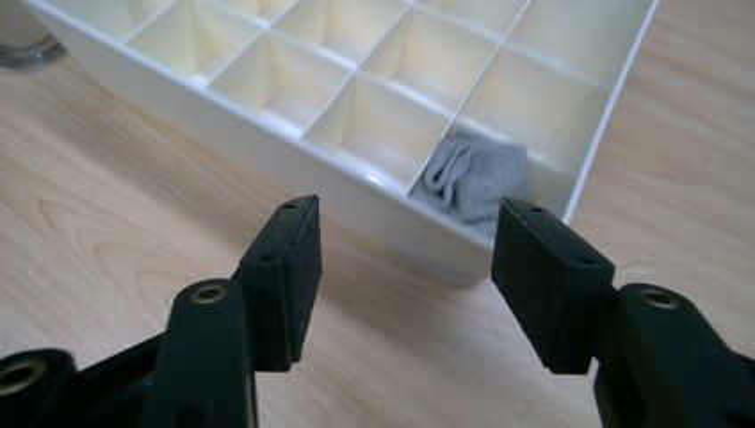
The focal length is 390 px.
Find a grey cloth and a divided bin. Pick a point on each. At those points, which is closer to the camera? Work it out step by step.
Grey cloth: pixel (476, 173), depth ~ 18.5 cm
Divided bin: pixel (533, 75), depth ~ 22.3 cm
Depths: 18.5 < 22.3
Answer: grey cloth
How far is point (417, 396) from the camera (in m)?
0.183
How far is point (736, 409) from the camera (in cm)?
4.7
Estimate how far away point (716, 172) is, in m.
0.247
